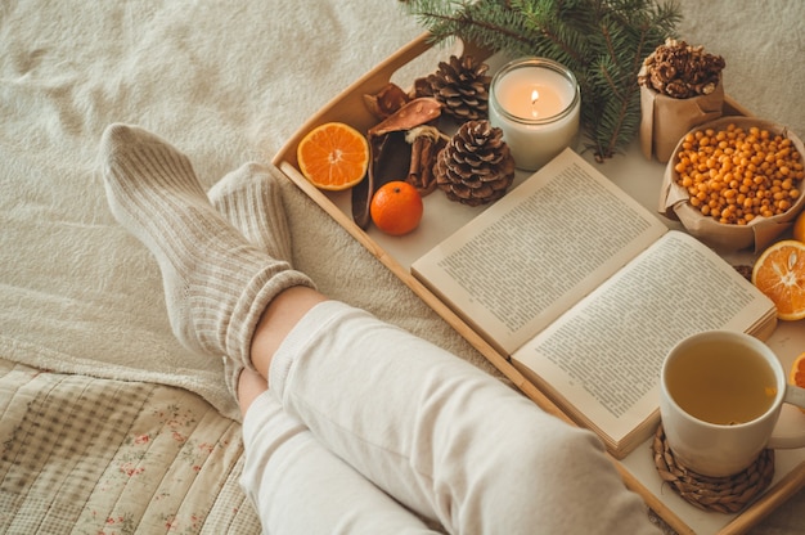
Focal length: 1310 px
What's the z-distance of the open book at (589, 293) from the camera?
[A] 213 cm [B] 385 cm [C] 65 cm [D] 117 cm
D
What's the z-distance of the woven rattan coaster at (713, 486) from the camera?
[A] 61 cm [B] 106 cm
B
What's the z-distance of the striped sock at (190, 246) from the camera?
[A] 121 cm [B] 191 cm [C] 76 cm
A
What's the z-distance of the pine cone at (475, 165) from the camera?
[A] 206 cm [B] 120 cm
B
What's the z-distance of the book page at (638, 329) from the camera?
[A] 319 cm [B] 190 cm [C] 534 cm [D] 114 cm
D
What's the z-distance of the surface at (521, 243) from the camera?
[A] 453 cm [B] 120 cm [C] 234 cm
B
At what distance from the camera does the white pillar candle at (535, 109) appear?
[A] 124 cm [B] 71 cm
A
